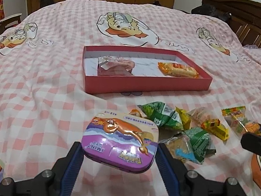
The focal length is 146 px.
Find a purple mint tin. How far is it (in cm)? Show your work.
Position in the image: (120, 141)
Endpoints: (84, 131), (156, 151)
Size in pixels = sqrt((156 - 84)**2 + (151 - 131)**2) = 75 px
True size ~ 5.9 cm
Depth = focal length * true size / size in pixels = 146 * 5.9 / 75 = 11.5 cm
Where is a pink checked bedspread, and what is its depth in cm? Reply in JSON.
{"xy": [29, 99], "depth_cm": 22.8}
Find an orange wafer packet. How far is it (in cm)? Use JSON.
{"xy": [178, 68], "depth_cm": 31.9}
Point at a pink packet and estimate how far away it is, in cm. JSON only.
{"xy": [115, 63], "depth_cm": 26.2}
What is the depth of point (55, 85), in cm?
24.5
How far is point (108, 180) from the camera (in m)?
0.14
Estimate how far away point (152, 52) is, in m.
0.40
